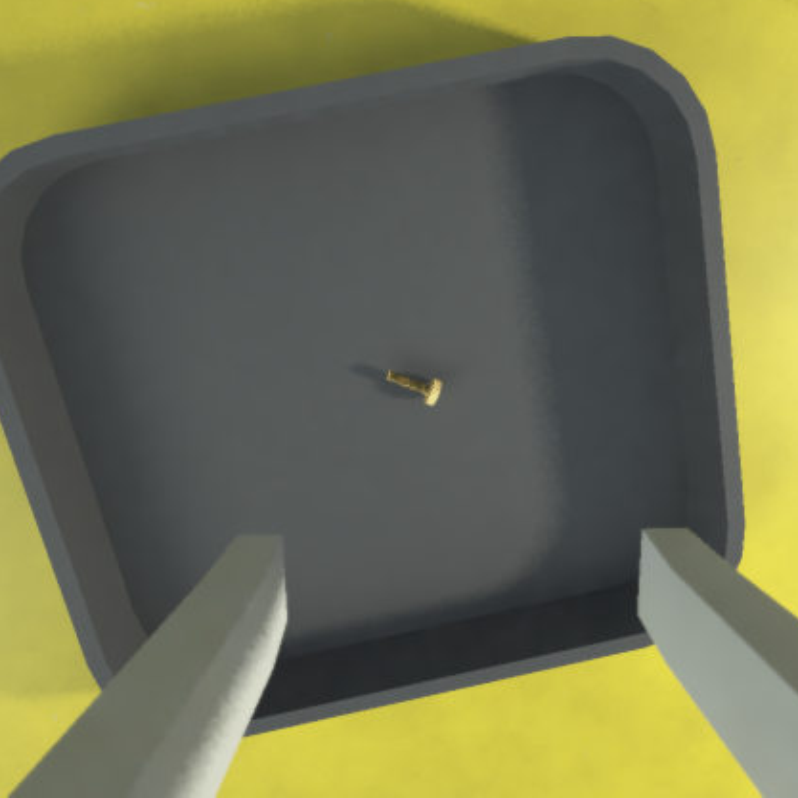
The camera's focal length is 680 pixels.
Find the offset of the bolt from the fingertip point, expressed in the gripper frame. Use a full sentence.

I can touch the bolt with my fingertips by moving 7 millimetres to the left, 11 millimetres up and 111 millimetres forward.

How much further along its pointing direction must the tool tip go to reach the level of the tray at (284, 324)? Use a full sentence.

In the gripper's forward direction, the gap from the tips to the tray measures 113 millimetres.

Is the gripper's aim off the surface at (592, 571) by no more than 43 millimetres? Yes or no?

no

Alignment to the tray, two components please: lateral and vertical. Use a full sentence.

You point straight at the tray after moving 55 millimetres to the left and 33 millimetres up.

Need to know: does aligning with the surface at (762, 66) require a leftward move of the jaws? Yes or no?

no

